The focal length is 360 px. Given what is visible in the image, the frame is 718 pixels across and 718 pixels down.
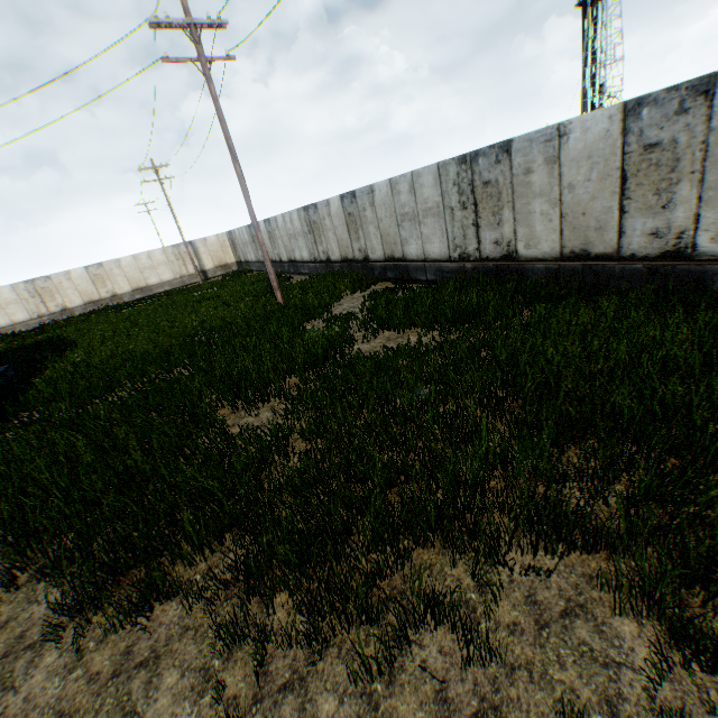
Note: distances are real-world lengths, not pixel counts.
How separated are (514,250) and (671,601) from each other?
28.6 feet

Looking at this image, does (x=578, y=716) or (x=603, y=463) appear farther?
(x=603, y=463)

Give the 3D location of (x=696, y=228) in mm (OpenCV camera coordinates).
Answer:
(6104, -2366, 6500)

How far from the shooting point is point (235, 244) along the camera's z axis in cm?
3338

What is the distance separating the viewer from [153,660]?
3.16 meters

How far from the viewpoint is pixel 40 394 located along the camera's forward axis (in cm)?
1094

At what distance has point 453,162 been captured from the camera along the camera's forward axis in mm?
10211

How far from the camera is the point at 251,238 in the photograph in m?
28.5

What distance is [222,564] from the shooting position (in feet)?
12.9

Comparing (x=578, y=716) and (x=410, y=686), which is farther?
(x=410, y=686)

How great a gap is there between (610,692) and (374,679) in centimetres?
156

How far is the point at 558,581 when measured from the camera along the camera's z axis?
2.99m

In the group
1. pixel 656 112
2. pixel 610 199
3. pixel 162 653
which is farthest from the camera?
pixel 610 199

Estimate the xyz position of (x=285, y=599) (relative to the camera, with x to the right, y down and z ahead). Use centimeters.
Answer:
(-69, 227, 339)

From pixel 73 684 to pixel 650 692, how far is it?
447 cm

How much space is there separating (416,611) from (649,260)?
806 centimetres

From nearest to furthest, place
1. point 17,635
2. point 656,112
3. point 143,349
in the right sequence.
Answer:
1. point 17,635
2. point 656,112
3. point 143,349

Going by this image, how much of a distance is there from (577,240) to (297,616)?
29.7ft

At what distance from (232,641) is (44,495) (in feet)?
15.0

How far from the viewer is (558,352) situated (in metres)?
5.80

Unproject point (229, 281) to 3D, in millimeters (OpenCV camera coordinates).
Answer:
(-10174, -6122, 28188)

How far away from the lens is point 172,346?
12250 millimetres

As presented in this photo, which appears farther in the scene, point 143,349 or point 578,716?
point 143,349
